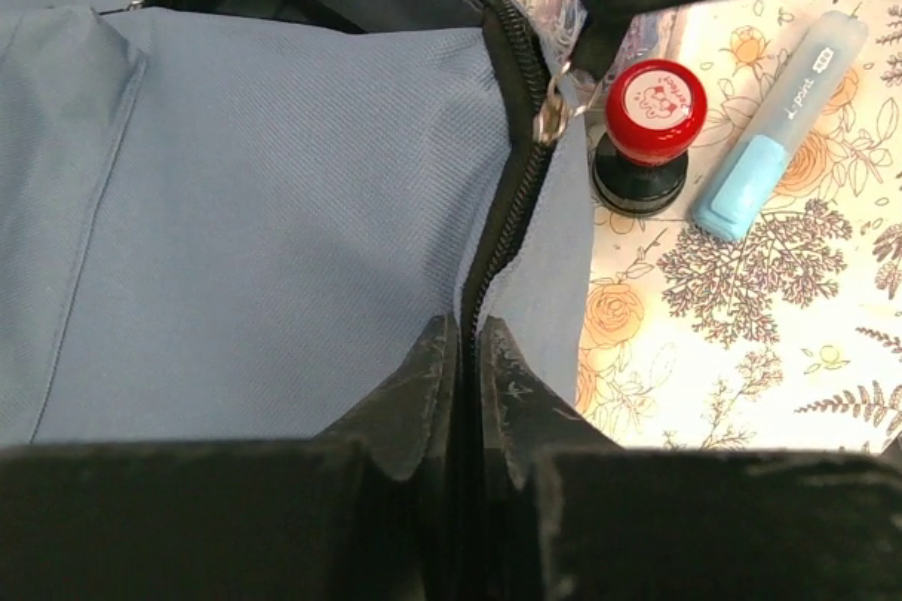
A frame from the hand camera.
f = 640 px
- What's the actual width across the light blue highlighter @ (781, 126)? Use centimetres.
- 2.3 cm.
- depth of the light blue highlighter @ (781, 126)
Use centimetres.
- 27.5 cm.
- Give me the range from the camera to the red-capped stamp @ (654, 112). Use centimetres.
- 22.1 cm.
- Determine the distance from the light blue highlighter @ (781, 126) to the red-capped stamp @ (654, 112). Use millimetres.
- 88 mm.
